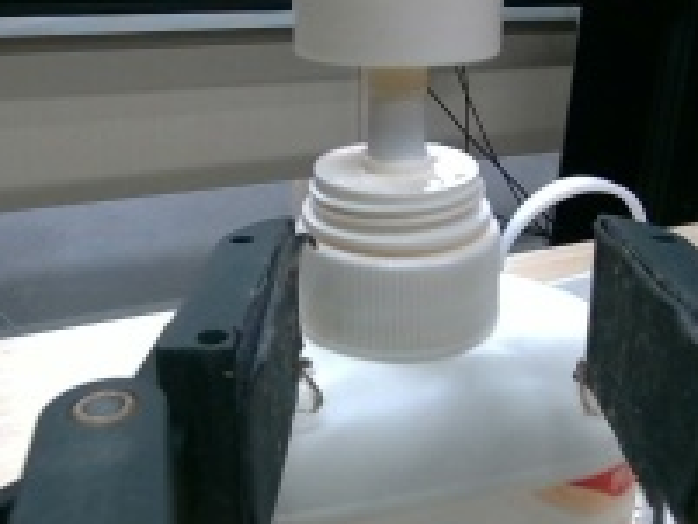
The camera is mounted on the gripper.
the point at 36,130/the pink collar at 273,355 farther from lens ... not in frame
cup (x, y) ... not visible
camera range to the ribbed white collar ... 12 centimetres
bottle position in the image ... 418,497
